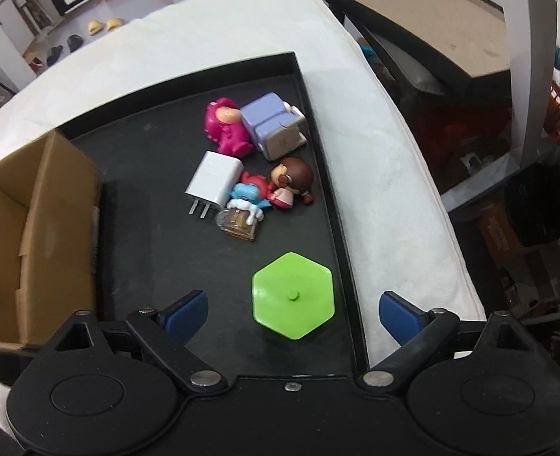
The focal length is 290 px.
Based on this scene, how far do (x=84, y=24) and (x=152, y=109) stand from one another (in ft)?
7.582

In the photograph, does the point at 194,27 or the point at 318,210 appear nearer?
the point at 318,210

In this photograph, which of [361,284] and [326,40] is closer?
[361,284]

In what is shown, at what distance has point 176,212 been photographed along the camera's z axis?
0.259 metres

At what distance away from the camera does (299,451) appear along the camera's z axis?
0.038m

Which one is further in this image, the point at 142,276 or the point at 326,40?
the point at 326,40

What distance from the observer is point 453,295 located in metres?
0.200

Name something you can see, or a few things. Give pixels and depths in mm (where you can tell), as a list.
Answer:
- green hexagon [293,296]: 174 mm
- cardboard box [36,234]

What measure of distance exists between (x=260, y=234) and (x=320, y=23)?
0.325 metres

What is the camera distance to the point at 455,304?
7.74 inches

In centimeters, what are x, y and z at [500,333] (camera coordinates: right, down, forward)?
(6.9, 3.4, 6.9)

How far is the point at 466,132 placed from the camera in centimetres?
46.3

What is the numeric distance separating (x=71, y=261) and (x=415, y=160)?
12.38 inches

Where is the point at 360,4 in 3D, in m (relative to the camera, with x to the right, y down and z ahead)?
(0.119, -0.341, 0.342)

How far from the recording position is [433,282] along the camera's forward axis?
0.205m

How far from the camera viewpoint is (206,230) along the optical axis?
24.9 centimetres

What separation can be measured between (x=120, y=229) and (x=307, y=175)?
187mm

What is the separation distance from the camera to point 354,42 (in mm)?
334
